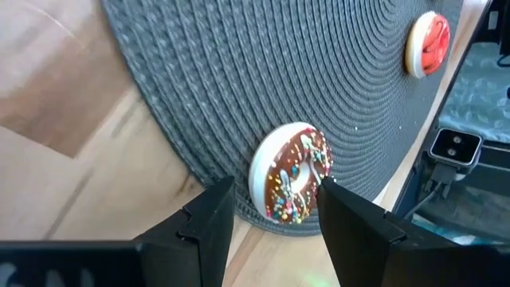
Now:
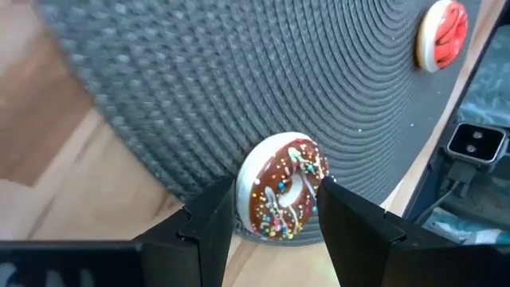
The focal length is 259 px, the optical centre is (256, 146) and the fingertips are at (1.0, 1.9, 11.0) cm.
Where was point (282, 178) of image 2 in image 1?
[295, 163]
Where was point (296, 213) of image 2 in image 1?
[304, 199]
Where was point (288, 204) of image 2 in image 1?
[297, 191]
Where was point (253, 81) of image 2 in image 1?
[268, 74]
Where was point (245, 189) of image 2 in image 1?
[261, 173]
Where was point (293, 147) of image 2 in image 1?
[305, 134]
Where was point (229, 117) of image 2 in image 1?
[246, 106]
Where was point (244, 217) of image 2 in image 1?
[259, 199]
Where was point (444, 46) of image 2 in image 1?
[430, 54]
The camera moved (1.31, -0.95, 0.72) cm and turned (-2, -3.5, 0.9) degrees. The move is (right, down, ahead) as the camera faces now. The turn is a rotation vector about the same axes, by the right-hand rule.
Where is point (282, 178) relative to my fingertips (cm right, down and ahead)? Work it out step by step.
In image 1: (295, 163)
Lens distortion: small
Corrected for the turn = (295, 163) rotated by (2, 3.5, -0.9) degrees = (311, 153)
Parallax in x = 311 - 282 = 29 px
Pixels from centre = 311 - 256 = 55 px
Depth = (focal length × move right - pixels from centre × move ahead) / parallax = (259 × 1.31 - 55 × 0.72) / 29 = (339.29 - 39.6) / 29 = 299.69 / 29 = 10.3 cm
Right of the camera = (x - centre x) × depth / focal length = (282 - 256) × 10.3 / 259 = 1.0 cm
Down from the camera = (y - centre y) × depth / focal length = (178 - 146) × 10.3 / 259 = 1.3 cm
From the fingertips = (right, down, depth) - fingertips = (1.0, 1.3, 10.3) - (1.0, 1.9, 11.0) = (0.0, -0.6, -0.7) cm
Between the fingers? yes
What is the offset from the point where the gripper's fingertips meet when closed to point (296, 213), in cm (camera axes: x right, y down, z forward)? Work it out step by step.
In image 1: (304, 199)
Lens distortion: small
Corrected for the turn = (304, 199) rotated by (2, 3.5, -0.9) degrees = (321, 189)
Parallax in x = 321 - 296 = 25 px
Pixels from centre = 321 - 256 = 65 px
Depth = (focal length × move right - pixels from centre × move ahead) / parallax = (259 × 1.31 - 65 × 0.72) / 25 = (339.29 - 46.8) / 25 = 292.49 / 25 = 11.7 cm
Right of the camera = (x - centre x) × depth / focal length = (296 - 256) × 11.7 / 259 = 1.8 cm
Down from the camera = (y - centre y) × depth / focal length = (213 - 146) × 11.7 / 259 = 3.0 cm
From the fingertips = (right, down, depth) - fingertips = (1.8, 3.0, 11.7) - (1.0, 1.9, 11.0) = (0.8, 1.1, 0.7) cm
Between the fingers? maybe
